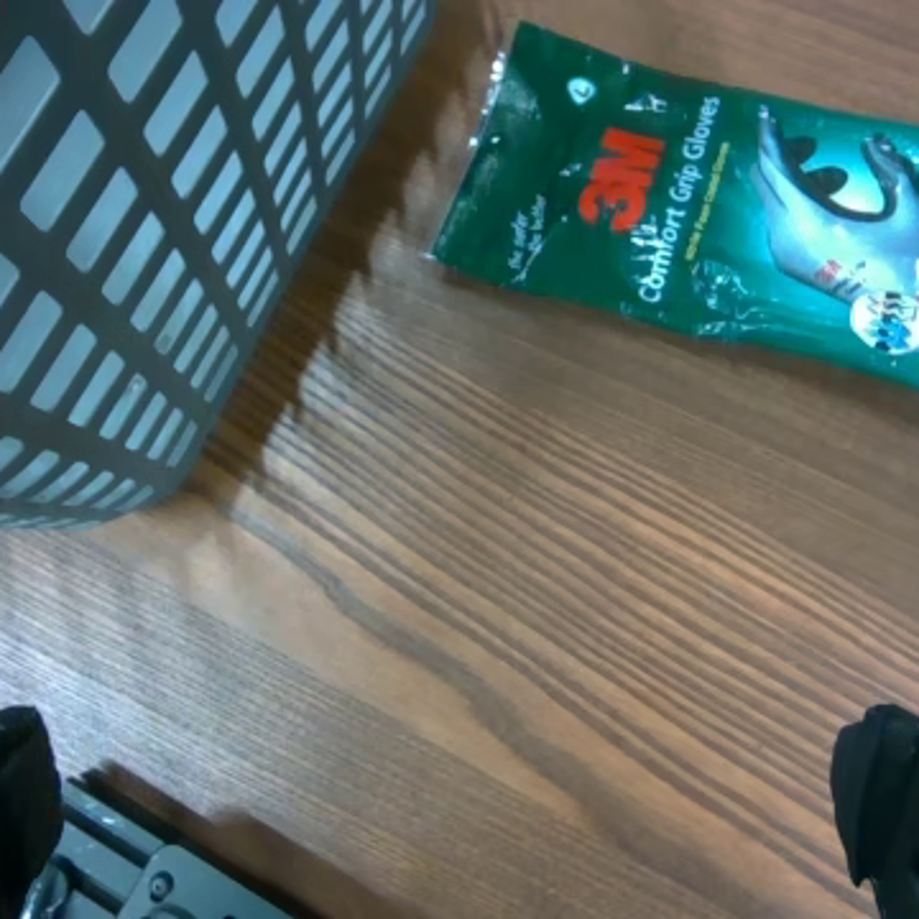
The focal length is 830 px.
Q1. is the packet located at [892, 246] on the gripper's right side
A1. Yes

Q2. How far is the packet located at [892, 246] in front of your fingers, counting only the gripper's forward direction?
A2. Approximately 30.7cm.

